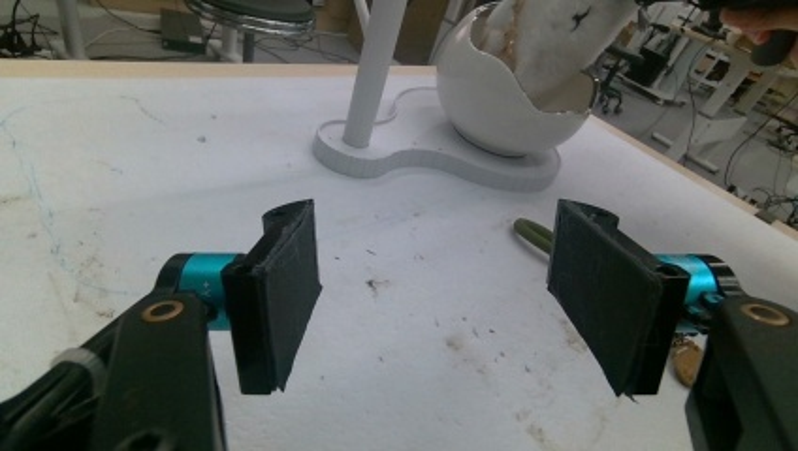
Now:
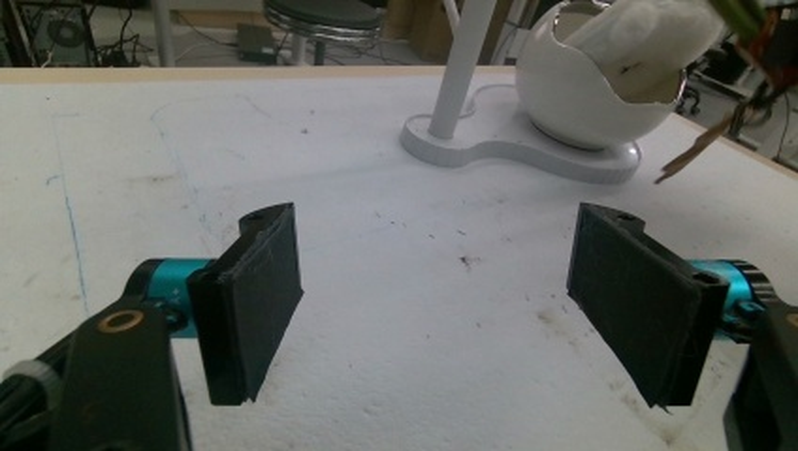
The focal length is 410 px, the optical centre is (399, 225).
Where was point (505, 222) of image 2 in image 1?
[420, 238]
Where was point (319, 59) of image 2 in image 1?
[247, 52]
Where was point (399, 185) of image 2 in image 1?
hidden
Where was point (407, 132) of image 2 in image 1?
[318, 140]
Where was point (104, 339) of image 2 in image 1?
on the gripper
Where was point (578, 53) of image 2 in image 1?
[494, 59]
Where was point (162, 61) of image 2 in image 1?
[68, 46]
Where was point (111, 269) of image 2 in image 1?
out of view
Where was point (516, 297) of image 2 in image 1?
[425, 323]
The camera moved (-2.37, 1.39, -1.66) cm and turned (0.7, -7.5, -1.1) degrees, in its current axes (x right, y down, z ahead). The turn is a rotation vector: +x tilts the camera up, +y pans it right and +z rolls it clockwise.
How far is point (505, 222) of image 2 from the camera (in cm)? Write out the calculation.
Same point in image 1: (420, 238)
Lens distortion: small
Without the rotation = (420, 238) rotated by (-0.7, 7.5, 1.1) degrees = (474, 244)
Parallax in x = 474 - 505 = -31 px
Pixels from centre = 474 - 399 = 75 px
Depth = (focal length × move right - pixels from centre × move ahead) / parallax = (410 × (-2.37) - 75 × (-1.66)) / (-31) = (-971.7 - (-124.5)) / (-31) = -847.2 / (-31) = 27.3 cm
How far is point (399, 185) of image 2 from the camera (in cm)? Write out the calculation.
Same point in image 1: hidden, so can't triangulate
Depth by eye ≈ 27.7 cm
